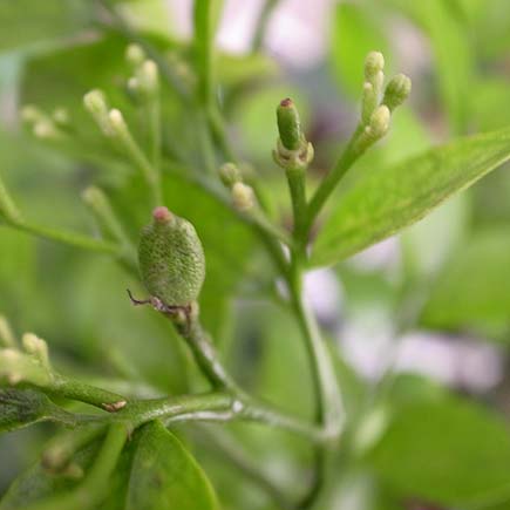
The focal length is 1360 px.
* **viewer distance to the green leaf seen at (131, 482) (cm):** 11
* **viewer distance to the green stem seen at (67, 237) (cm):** 13
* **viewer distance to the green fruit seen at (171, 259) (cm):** 12
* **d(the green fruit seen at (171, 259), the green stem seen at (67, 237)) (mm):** 21
